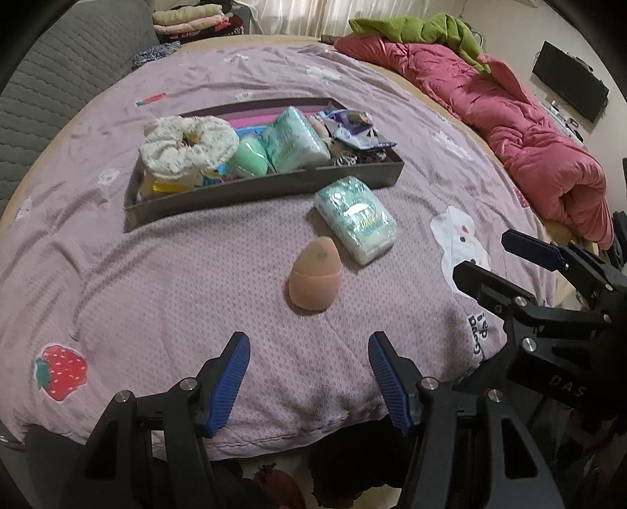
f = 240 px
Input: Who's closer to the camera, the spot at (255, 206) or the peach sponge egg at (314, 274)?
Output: That would be the peach sponge egg at (314, 274).
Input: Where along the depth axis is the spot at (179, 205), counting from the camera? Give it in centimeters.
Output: About 18.8 cm from the camera.
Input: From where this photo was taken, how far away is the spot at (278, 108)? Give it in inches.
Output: Depth: 13.0 in.
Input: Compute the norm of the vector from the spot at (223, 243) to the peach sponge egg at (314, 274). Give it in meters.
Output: Looks like 0.093 m.
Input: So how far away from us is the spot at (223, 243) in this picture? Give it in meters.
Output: Roughly 0.204 m from the viewpoint.
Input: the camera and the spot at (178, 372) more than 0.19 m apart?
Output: No.
